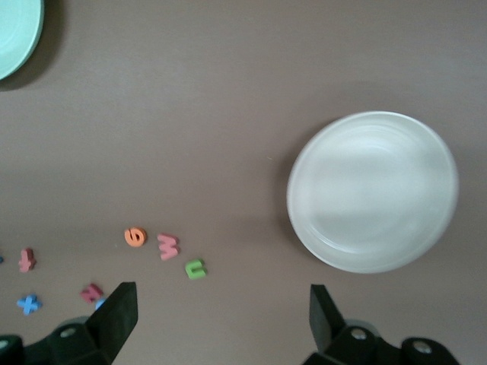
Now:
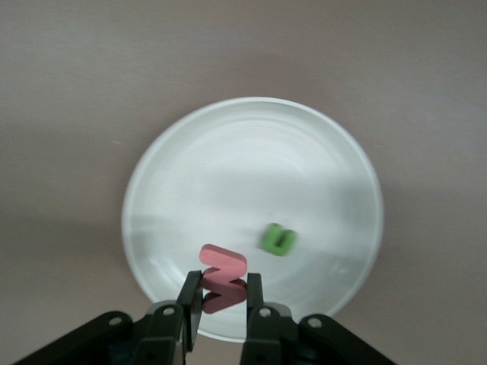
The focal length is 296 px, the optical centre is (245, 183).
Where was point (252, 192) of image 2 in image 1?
[360, 173]
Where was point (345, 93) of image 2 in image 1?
[413, 94]
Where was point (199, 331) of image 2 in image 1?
[342, 268]
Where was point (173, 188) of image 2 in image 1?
[311, 180]
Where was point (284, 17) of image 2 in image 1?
[364, 57]
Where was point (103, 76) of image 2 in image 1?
[256, 120]
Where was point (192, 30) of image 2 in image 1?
[306, 79]
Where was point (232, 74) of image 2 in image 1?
[335, 100]
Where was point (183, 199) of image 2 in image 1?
[317, 185]
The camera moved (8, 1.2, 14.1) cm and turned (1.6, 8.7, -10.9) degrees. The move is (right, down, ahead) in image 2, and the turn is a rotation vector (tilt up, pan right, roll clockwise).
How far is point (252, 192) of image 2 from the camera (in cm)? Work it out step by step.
Match in image 1: (360, 173)
Lens distortion: small
Without the rotation = (360, 173) rotated by (-1.6, -8.7, 10.9) degrees = (310, 198)
Disparity in x = 310 - 252 = 58 px
Pixels from centre = 310 - 245 = 65 px
Depth = (focal length * move right - pixels from centre * move ahead) / disparity = (296 * 8 - 65 * 14.1) / 58 = (2368 - 916.5) / 58 = 1451.5 / 58 = 25.0 cm
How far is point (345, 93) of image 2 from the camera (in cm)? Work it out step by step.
Match in image 1: (413, 94)
Lens distortion: small
Without the rotation = (413, 94) rotated by (-1.6, -8.7, 10.9) degrees = (369, 136)
Disparity in y = 136 - 93 = 43 px
Pixels from centre = 136 - 183 = -47 px
Depth = (focal length * move down - pixels from centre * move ahead) / disparity = (296 * 1.2 - (-47) * 14.1) / 43 = (355.2 - (-662.7)) / 43 = 1017.9 / 43 = 23.7 cm
